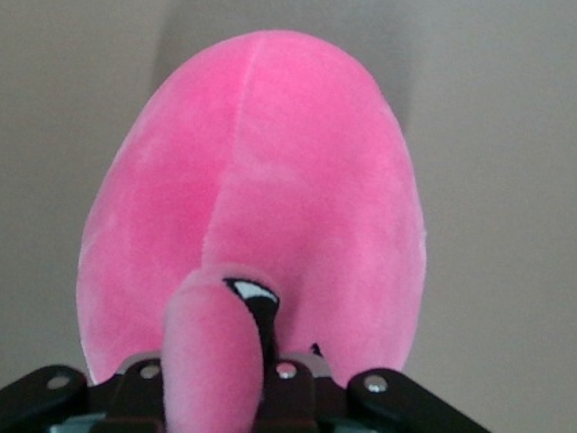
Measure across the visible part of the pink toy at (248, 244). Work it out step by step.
Real size: about 14.3 cm
Edges: (86, 352), (403, 142)
Size in the image = sqrt((403 - 86)^2 + (352 - 142)^2) = 380 px
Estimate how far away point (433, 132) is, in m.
0.313
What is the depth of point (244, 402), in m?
0.106
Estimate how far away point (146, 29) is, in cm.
31.1
